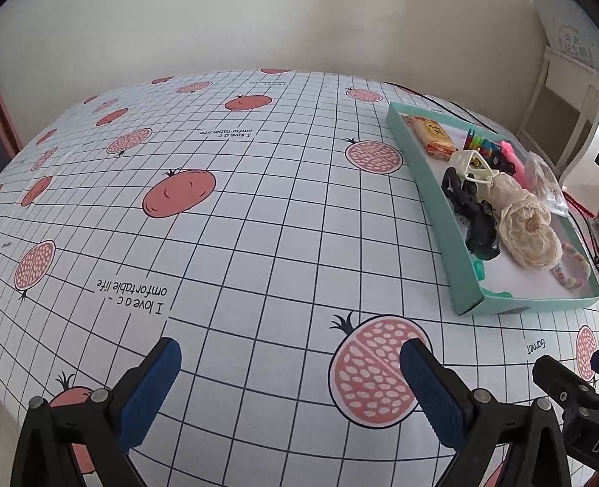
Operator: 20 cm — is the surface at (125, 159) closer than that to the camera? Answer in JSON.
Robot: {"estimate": false}
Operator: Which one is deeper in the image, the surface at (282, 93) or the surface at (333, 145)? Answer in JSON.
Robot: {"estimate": "surface at (282, 93)"}
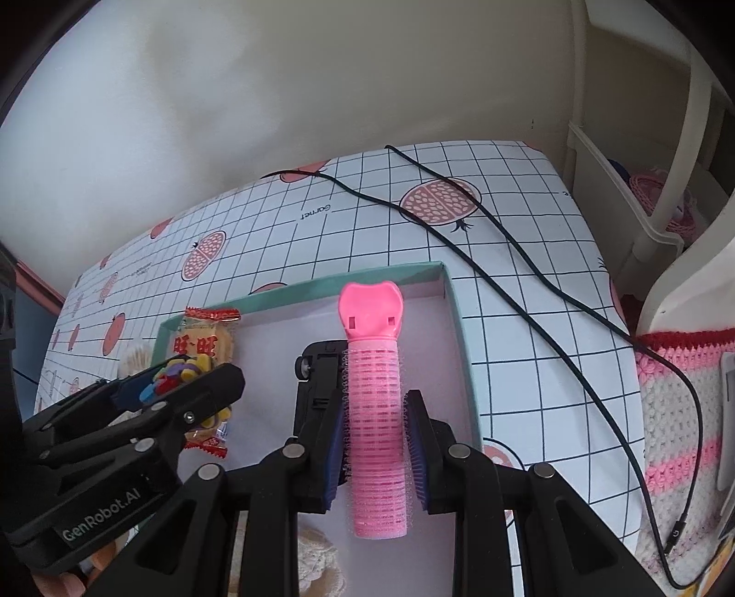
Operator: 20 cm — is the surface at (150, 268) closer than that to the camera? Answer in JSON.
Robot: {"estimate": false}
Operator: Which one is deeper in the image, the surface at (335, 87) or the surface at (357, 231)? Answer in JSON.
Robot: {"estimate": "surface at (335, 87)"}
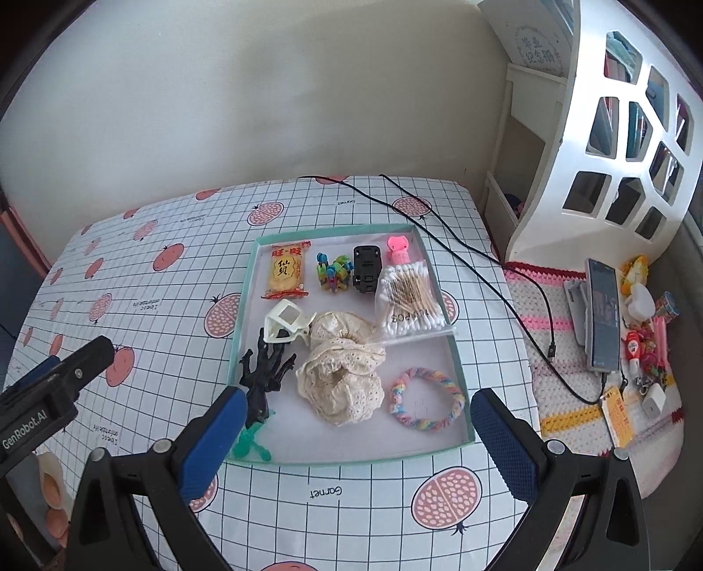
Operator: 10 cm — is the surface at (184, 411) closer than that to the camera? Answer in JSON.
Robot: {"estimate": false}
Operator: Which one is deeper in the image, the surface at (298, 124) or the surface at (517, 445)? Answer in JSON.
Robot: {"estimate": "surface at (298, 124)"}
